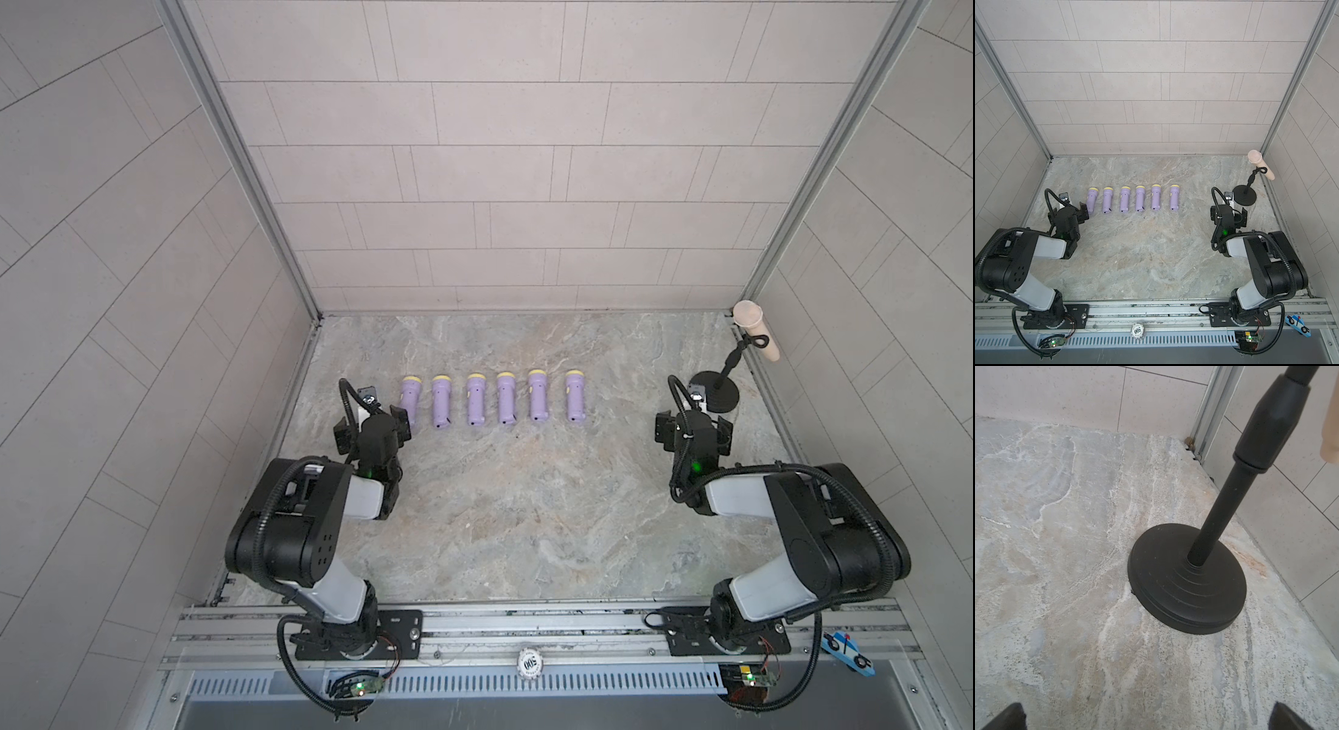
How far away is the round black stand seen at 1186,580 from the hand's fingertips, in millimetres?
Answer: 145
